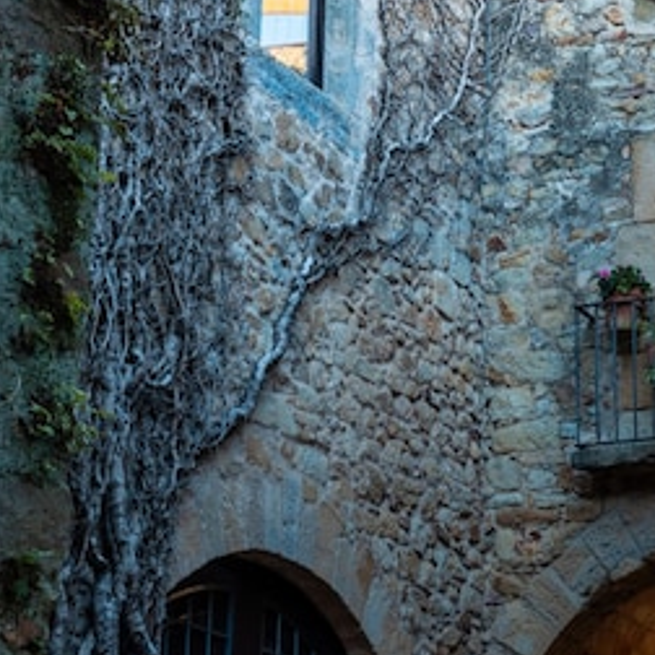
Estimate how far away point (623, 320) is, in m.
12.38
